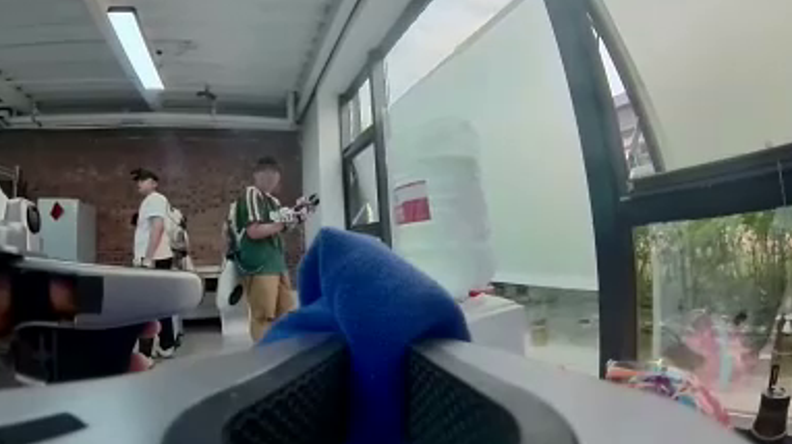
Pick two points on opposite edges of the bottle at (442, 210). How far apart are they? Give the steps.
Real size ≈ 24.1 cm
Edges: (391, 216), (486, 205)
Size in the image = √((486 - 391)² + (216 - 205)²) = 96 px
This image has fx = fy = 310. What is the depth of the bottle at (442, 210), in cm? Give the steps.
Distance = focal length × real size / size in the image = 310 × 24.1 / 96 = 77.8 cm
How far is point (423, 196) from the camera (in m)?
0.75
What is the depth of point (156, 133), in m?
3.56
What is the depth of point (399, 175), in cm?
81.1
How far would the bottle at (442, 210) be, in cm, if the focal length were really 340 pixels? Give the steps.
Distance = focal length × real size / size in the image = 340 × 24.1 / 96 = 85.4 cm
